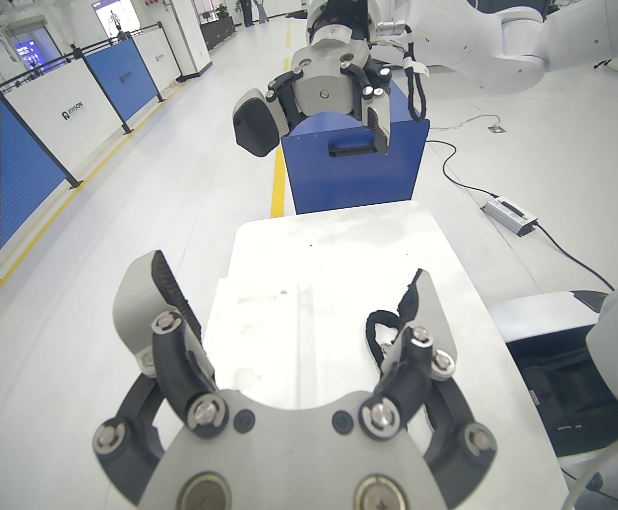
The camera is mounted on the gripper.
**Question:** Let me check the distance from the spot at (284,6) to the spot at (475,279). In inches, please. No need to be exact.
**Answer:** Roughly 296 in.

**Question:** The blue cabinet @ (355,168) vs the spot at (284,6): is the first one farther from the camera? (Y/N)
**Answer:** N

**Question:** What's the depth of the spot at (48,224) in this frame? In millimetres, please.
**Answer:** Its depth is about 2237 mm.

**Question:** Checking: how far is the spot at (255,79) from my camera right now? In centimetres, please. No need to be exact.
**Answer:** About 411 cm.

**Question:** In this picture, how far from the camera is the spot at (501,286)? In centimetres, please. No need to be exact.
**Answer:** Its depth is about 110 cm.

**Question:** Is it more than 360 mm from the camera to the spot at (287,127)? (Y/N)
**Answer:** N

